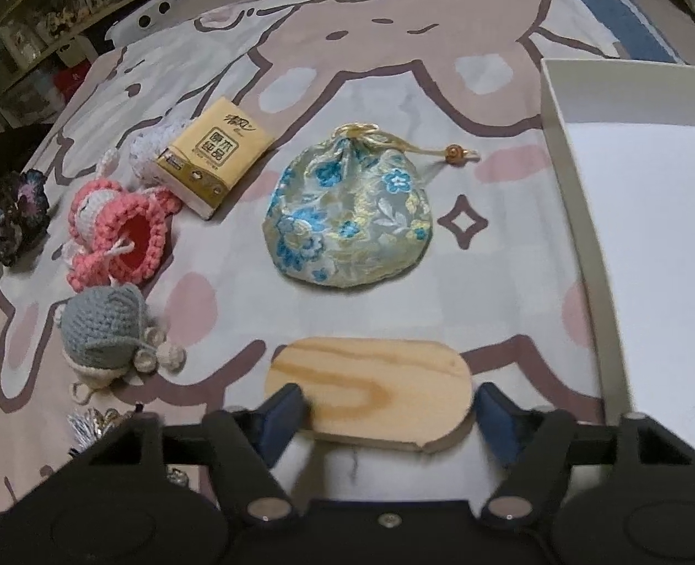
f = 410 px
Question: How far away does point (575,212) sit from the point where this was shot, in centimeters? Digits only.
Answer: 16.5

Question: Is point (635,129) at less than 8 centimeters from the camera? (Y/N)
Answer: N.

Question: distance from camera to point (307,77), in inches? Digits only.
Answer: 12.9

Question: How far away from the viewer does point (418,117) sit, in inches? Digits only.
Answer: 10.5

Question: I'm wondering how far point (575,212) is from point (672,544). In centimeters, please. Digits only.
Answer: 15.9

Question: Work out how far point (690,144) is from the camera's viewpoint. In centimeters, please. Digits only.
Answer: 18.9

